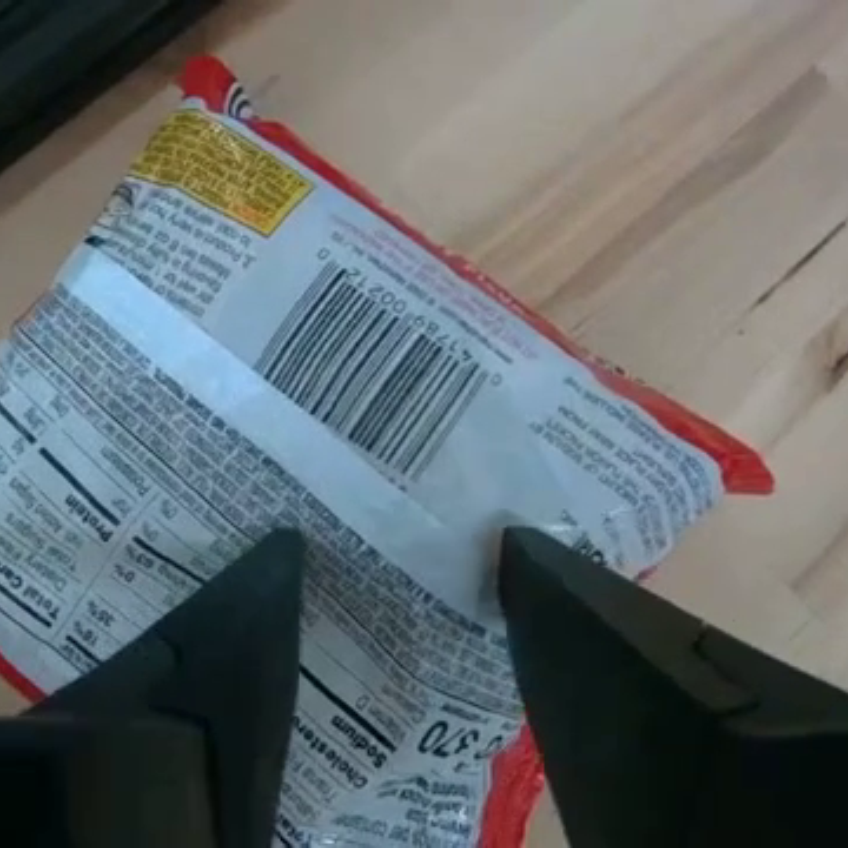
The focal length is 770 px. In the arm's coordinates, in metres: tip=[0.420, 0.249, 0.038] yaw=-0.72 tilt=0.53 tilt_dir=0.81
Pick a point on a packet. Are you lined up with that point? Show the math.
Packet: at (288, 448)
Going straight down, the gripper lands at: (412, 565)
Offset right in the image ~ -0.018 m
Offset up in the image ~ 0.016 m
Image right, in the arm's axes = (cos(yaw), sin(yaw)) = (cos(-0.72), sin(-0.72)) = (0.752, -0.659)
Image up, in the arm's axes = (-sin(yaw), cos(yaw)) = (0.659, 0.752)
Move = offset right * image right + offset up * image up = -0.018 * (0.752, -0.659) + 0.016 * (0.659, 0.752) = (-0.003, 0.024) m
Goal = tip + move = (0.420, 0.249) + (-0.003, 0.024) = (0.417, 0.273) m
Length of the move = sqrt((-0.003)**2 + 0.024**2) = 0.024 m
Lined up (within 0.02 m)? 0.024 >= 0.02, so no
